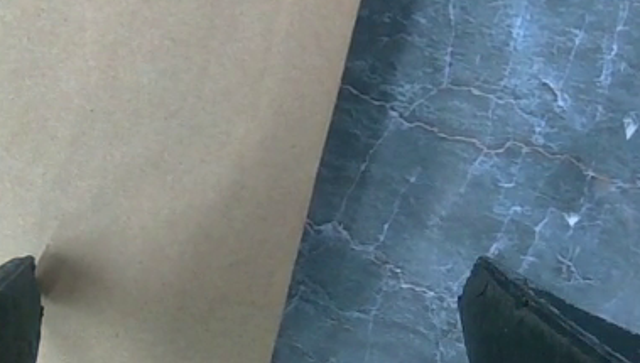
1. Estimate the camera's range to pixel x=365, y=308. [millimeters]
177 millimeters.
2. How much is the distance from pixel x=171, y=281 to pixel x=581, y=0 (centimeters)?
10.9 centimeters.
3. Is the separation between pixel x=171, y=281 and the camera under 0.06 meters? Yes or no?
No.
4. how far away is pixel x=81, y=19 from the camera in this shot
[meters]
0.142 meters.
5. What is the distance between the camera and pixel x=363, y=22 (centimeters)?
17.1 centimeters.
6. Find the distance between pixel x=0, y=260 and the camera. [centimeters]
14.7 centimeters.
